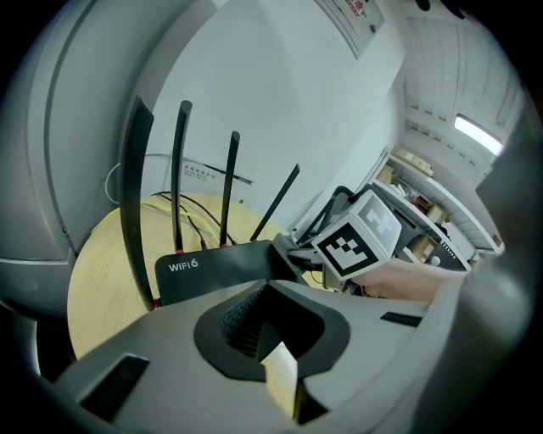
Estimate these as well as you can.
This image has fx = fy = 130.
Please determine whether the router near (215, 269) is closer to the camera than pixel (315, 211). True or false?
true
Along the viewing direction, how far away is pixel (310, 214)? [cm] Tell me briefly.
Depth: 94.0 cm.
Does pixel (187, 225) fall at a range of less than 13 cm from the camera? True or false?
false
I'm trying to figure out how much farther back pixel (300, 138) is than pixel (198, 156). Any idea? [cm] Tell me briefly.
Roughly 13.3 cm farther from the camera.
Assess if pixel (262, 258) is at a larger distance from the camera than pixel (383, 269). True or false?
true
